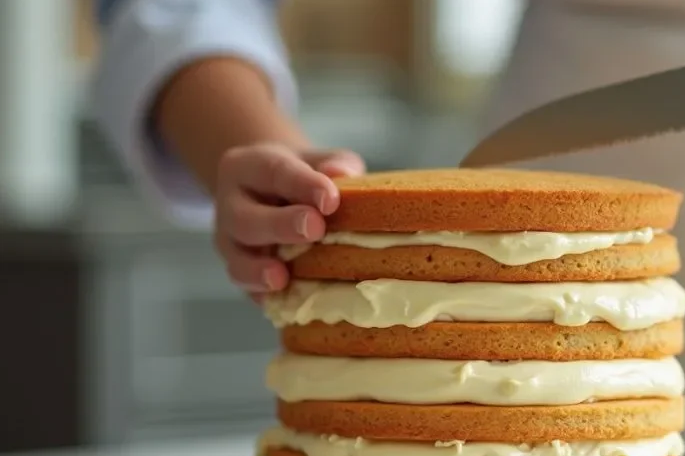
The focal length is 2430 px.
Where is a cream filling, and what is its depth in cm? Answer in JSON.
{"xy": [469, 451], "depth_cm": 106.4}
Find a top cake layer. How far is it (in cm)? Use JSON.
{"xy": [499, 203], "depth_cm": 106.1}
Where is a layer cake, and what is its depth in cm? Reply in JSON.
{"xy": [482, 345], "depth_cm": 106.4}
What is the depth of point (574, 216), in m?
1.070
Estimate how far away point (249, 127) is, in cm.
128.4
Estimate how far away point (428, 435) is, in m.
1.065
